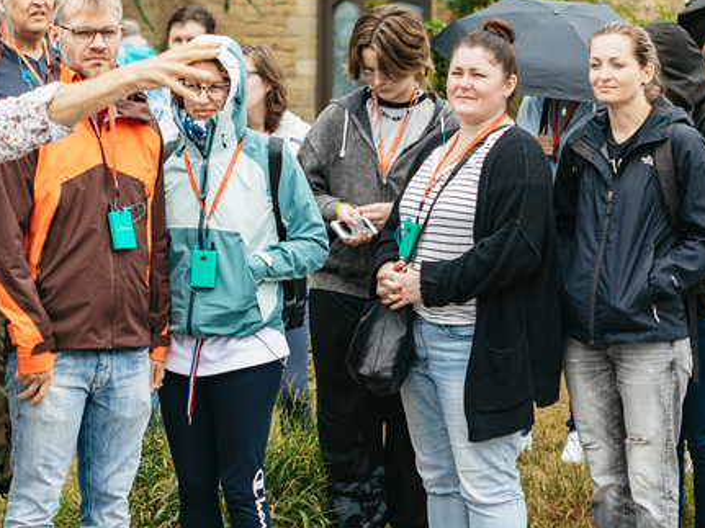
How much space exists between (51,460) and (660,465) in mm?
2098

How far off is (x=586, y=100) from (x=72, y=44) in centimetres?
275

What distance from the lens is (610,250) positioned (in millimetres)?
4572

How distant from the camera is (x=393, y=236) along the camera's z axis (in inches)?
187

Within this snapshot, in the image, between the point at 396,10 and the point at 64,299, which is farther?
the point at 396,10

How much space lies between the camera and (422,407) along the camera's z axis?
4.68 meters

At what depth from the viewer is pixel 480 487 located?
14.9ft

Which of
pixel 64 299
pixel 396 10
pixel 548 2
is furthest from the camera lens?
pixel 548 2

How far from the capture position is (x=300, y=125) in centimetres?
635

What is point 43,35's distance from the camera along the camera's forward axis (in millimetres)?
4891

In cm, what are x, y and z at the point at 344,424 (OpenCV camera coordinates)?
(-3, 64, 515)

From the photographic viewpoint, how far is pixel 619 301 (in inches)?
176

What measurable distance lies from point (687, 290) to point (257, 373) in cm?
155

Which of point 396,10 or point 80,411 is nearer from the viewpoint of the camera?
point 80,411

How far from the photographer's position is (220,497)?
195 inches

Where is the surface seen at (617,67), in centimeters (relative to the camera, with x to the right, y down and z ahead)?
(95, -70, 458)

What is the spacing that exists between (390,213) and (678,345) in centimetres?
117

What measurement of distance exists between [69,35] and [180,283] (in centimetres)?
93

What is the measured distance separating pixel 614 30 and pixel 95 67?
1.85 meters

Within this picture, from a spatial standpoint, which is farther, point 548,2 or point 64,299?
point 548,2

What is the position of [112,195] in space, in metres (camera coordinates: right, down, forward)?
(-0.78, -0.22, 4.21)

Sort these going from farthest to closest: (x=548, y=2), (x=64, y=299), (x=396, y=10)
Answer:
(x=548, y=2) > (x=396, y=10) > (x=64, y=299)

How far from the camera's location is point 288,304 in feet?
16.5
